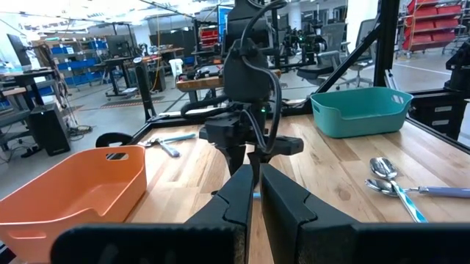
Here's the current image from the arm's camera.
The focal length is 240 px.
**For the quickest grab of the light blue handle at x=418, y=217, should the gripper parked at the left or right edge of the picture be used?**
Right

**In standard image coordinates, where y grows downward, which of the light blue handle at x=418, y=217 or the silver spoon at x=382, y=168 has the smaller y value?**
The silver spoon

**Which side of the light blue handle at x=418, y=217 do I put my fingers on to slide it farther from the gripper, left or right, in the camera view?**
Left

